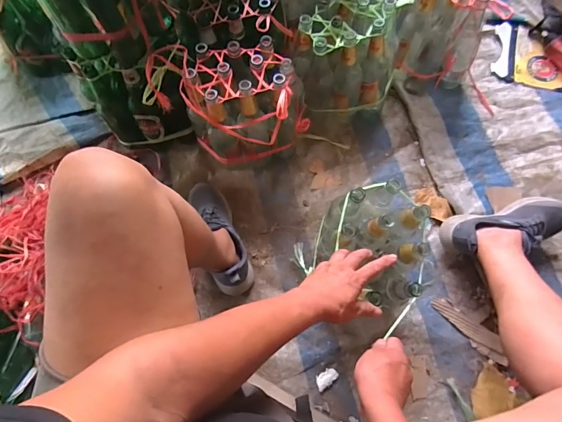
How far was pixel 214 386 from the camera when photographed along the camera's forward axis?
1.100ft

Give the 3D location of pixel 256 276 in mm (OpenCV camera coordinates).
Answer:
(-57, 155, 840)

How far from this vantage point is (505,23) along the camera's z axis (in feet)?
3.281

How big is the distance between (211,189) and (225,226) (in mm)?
126

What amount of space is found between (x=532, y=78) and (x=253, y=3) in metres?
0.783

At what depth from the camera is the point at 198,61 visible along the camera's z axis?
726 millimetres

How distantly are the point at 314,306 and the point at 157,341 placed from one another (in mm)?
222

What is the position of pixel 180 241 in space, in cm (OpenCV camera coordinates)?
(-11.7, 3.5, 41.3)

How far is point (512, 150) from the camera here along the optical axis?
3.012ft

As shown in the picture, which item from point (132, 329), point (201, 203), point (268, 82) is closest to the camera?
point (132, 329)

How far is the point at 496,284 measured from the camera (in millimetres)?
642

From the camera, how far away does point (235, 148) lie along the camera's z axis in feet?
2.739

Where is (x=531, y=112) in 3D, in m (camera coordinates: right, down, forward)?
(0.671, -0.264, 0.946)

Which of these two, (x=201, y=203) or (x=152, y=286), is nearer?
(x=152, y=286)

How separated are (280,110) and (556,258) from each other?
0.732 meters

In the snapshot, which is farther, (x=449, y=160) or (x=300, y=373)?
(x=449, y=160)

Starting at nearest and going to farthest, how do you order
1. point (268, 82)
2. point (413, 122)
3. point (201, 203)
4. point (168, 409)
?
1. point (168, 409)
2. point (268, 82)
3. point (201, 203)
4. point (413, 122)

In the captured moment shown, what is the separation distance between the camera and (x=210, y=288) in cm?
83.4

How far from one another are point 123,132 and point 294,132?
0.427 metres

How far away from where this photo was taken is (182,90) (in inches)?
27.88

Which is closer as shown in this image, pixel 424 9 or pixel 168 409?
pixel 168 409

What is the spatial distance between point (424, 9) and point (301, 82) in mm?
327

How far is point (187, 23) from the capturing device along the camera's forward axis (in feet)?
2.682
